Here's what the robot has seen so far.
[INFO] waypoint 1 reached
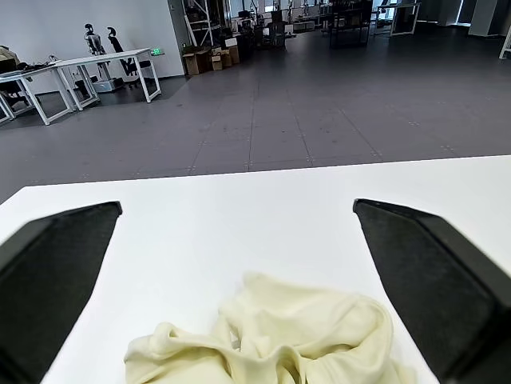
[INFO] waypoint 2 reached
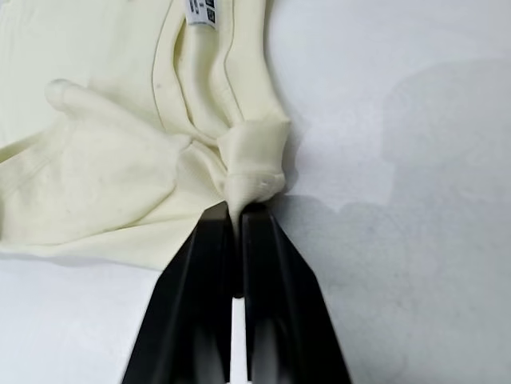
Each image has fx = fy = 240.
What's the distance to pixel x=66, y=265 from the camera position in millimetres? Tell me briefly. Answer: Depth: 157 millimetres.
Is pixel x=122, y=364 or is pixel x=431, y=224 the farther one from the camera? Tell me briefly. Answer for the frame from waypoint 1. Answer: I think pixel x=122, y=364.
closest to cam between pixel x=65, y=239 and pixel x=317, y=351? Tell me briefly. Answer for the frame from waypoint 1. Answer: Pixel x=65, y=239 is nearer the lens.
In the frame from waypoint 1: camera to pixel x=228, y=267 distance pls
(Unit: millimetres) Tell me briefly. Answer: The depth is 326 millimetres.
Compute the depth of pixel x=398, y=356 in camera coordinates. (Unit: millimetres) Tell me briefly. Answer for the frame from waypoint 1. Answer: Depth: 212 millimetres.
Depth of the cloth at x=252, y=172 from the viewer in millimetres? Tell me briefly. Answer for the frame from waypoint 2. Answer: Close to 88 millimetres.
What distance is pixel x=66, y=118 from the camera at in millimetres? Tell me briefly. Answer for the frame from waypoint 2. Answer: Maybe 152 millimetres.
